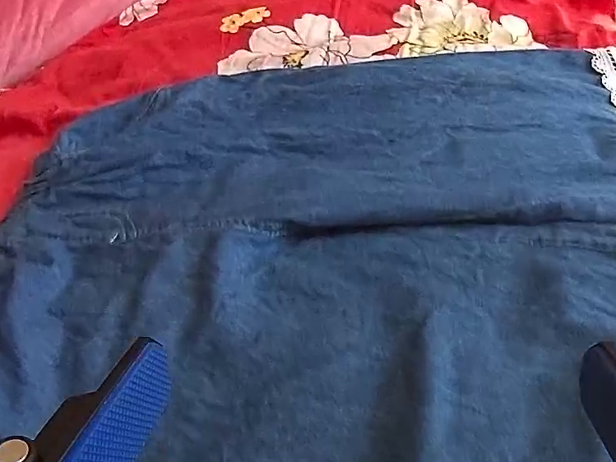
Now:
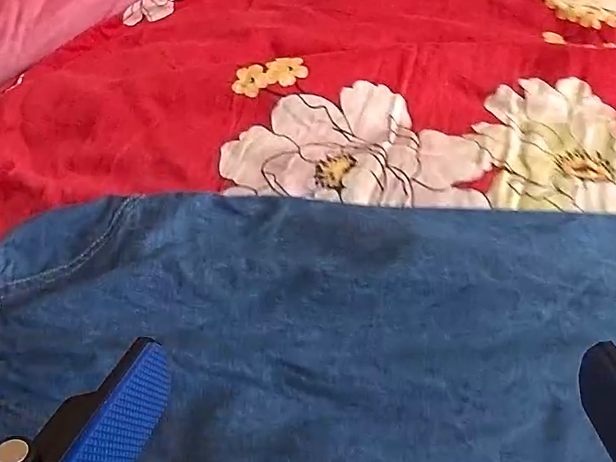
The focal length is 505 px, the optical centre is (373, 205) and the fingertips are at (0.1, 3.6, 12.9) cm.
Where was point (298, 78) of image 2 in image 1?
[264, 17]
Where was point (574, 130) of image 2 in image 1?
[457, 23]
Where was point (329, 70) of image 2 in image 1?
[285, 10]
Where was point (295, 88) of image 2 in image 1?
[263, 23]
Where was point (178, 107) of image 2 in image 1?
[183, 47]
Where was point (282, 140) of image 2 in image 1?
[258, 53]
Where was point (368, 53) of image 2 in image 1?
out of view
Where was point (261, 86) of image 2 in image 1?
[240, 25]
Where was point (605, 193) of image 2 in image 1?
[478, 47]
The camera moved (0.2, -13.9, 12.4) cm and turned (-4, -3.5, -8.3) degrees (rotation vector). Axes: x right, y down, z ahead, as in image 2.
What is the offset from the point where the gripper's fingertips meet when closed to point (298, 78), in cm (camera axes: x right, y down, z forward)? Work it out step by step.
Same point in image 1: (264, 17)
Lens distortion: too large to triangulate
Depth ≈ 31.6 cm
Right of the camera ≈ -4.9 cm
Down from the camera ≈ -8.2 cm
From the fingertips = (right, down, depth) - fingertips = (-4.9, -8.2, 31.6) - (0.1, 3.6, 12.9) = (-5.0, -11.8, 18.7) cm
Between the fingers? no
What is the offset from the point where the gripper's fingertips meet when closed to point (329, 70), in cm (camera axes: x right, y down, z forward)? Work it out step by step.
Same point in image 1: (285, 10)
Lens distortion: too large to triangulate
Depth ≈ 32.1 cm
Right of the camera ≈ -2.9 cm
Down from the camera ≈ -8.8 cm
From the fingertips = (right, down, depth) - fingertips = (-2.9, -8.8, 32.1) - (0.1, 3.6, 12.9) = (-3.0, -12.4, 19.2) cm
Between the fingers? no
